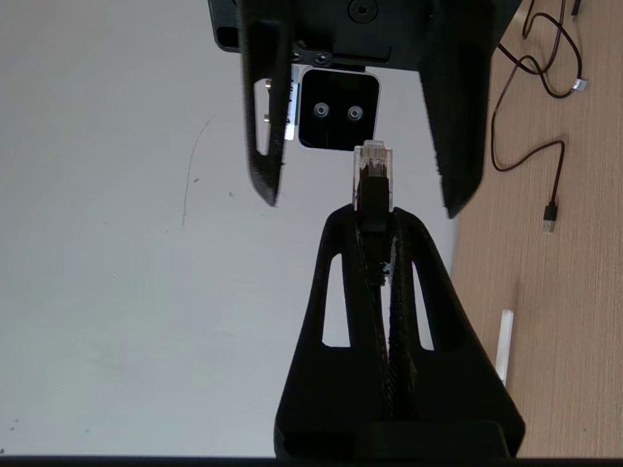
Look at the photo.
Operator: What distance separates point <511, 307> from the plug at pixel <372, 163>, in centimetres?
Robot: Around 41 centimetres.
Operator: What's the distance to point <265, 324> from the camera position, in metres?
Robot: Somewhere near 0.54 metres.
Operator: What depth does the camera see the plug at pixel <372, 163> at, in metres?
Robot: Roughly 0.12 metres.
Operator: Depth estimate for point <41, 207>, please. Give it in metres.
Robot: It's 0.53 metres away.
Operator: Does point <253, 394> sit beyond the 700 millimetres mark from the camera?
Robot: No
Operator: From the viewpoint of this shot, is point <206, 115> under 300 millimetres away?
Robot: No
